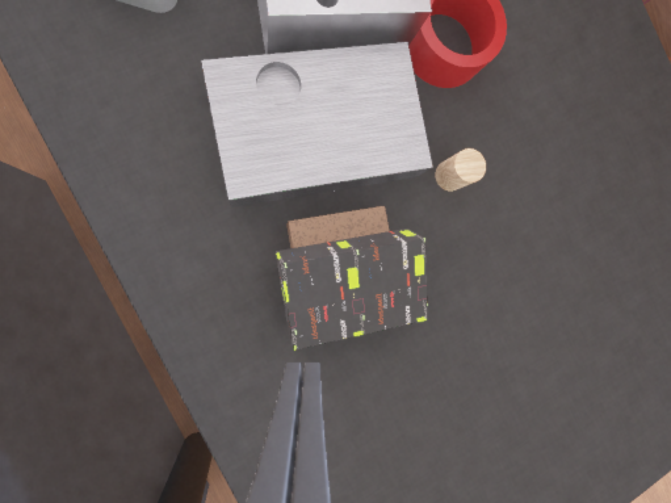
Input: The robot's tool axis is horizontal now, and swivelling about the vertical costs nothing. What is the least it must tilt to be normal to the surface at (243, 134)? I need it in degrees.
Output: 90 deg
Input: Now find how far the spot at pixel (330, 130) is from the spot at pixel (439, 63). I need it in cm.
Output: 14.6cm
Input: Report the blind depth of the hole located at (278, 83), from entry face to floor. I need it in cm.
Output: 1.0cm
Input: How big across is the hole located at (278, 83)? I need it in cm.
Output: 4.3cm
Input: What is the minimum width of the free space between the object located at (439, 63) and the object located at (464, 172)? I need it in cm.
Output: 8.6cm
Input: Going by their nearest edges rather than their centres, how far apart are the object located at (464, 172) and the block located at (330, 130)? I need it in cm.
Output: 2.4cm
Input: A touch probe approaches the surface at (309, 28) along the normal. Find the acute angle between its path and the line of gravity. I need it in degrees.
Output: 90 deg
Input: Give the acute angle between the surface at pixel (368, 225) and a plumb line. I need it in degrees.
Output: 90 deg
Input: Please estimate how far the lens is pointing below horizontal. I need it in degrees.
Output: 78 deg
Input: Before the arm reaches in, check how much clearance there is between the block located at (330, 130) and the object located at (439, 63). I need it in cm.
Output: 1.7cm
